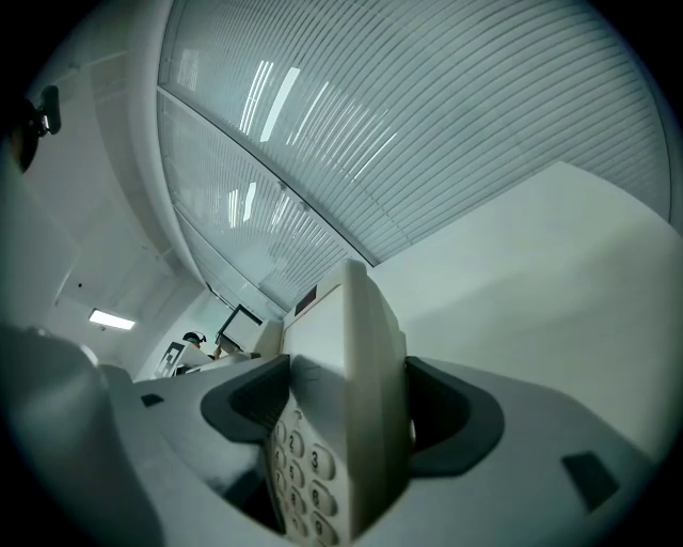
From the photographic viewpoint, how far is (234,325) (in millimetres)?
1468

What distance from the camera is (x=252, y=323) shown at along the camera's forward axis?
1.532m

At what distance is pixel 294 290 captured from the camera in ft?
3.394

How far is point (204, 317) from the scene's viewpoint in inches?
127.57

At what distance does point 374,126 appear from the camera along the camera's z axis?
296 mm

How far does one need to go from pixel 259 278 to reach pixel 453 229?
1.253m

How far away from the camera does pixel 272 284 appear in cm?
114.4

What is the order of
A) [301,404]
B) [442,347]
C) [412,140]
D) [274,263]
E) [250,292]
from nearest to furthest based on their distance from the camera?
1. [301,404]
2. [442,347]
3. [412,140]
4. [274,263]
5. [250,292]

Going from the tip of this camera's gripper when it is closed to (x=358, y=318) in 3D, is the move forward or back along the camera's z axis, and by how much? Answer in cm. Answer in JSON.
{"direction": "back", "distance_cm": 2.8}

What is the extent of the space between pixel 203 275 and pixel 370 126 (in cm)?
373.1

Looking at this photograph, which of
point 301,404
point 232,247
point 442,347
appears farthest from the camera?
point 232,247

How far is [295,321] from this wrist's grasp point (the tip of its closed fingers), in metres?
0.038

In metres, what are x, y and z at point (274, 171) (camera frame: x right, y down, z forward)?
(-0.237, -0.356, 0.478)

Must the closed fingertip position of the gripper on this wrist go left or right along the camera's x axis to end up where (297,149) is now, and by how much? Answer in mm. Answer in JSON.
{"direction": "left", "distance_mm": 133}

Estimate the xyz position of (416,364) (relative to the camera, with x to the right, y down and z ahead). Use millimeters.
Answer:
(41, 51, 79)

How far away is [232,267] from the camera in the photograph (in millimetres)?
1323

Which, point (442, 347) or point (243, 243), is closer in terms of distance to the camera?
point (442, 347)

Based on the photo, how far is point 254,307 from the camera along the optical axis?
2017 mm

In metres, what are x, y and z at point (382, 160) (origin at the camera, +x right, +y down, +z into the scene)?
(0.098, -0.284, 0.349)

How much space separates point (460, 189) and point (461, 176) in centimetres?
3.1

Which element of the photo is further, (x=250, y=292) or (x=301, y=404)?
(x=250, y=292)

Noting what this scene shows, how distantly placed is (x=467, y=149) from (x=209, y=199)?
1211 mm

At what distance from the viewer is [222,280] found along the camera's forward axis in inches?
76.60

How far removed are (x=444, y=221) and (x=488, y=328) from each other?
0.325m

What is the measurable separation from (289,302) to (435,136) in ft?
4.214

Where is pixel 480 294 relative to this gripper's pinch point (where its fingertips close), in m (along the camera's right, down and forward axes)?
(0.206, -0.024, 0.085)
